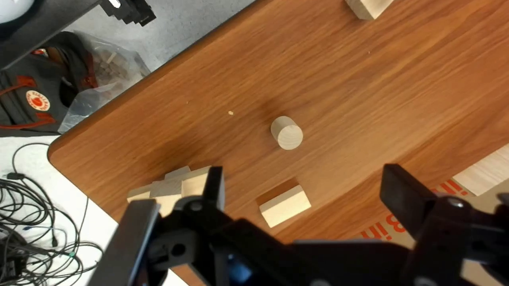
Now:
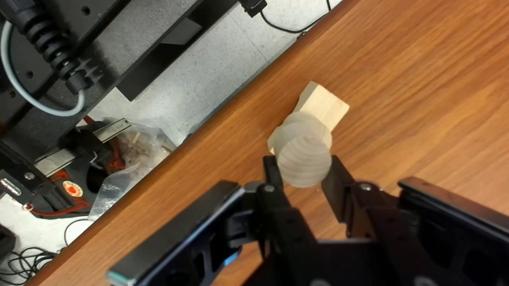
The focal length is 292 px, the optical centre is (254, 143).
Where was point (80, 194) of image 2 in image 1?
[46, 108]
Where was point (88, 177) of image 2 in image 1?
[61, 88]
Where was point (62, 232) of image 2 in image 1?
[10, 156]
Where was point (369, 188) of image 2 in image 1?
on the gripper
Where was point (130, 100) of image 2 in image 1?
[108, 15]
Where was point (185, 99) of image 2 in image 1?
[168, 25]
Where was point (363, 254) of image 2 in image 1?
on the gripper
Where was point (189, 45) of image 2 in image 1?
out of view
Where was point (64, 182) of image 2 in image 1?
[29, 92]
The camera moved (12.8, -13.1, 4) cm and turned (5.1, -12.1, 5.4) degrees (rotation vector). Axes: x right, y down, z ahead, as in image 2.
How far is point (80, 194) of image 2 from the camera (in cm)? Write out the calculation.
Same point in image 1: (46, 108)
Lens distortion: small
Corrected for the turn = (46, 108) rotated by (-5.1, 12.1, -5.4) degrees = (127, 151)
Shift in x = 127 − 80 = 47 px
Pixels from centre = 127 − 254 = -127 px
Depth = (focal length × move right − pixels from centre × move ahead) / shift = (292 × 12.8 − (-127) × 4) / 47 = (3737.6 − (-508)) / 47 = 4245.6 / 47 = 90.3 cm
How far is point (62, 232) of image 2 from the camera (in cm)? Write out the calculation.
Same point in image 1: (10, 156)
Lens distortion: small
Corrected for the turn = (10, 156) rotated by (-5.1, 12.1, -5.4) degrees = (101, 196)
Shift in x = 101 − 62 = 39 px
Pixels from centre = 101 − 254 = -153 px
Depth = (focal length × move right − pixels from centre × move ahead) / shift = (292 × 12.8 − (-153) × 4) / 39 = (3737.6 − (-612)) / 39 = 4349.6 / 39 = 111.5 cm
